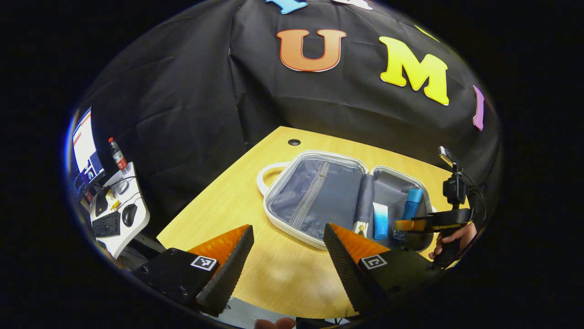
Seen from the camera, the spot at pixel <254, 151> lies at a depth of five hundred thirty-one millimetres.
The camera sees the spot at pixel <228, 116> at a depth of six hundred eighty-eight millimetres.
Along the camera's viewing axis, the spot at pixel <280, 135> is six hundred forty-six millimetres out.
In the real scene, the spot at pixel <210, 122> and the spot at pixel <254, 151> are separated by three hundred fifty-nine millimetres, point to point.
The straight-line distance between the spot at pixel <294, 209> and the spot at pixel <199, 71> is seven hundred seventy-nine millimetres.
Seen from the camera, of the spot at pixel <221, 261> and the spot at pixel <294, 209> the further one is the spot at pixel <294, 209>.
